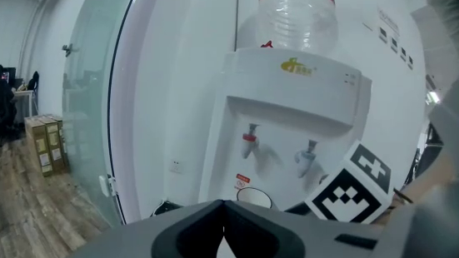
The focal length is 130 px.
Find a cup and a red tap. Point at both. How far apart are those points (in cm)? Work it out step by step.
Cup: pixel (254, 196), depth ≈ 28.0 cm
Red tap: pixel (249, 142), depth ≈ 22.6 cm
Difference across the image ≈ 13.5 cm
Depth difference = 28.0 - 22.6 = 5.4 cm
Distance = √(difference across the image² + depth difference²) = √(13.5² + 5.4²) = 14.5 cm
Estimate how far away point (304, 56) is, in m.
0.171
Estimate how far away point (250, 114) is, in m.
0.265
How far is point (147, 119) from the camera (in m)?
0.457
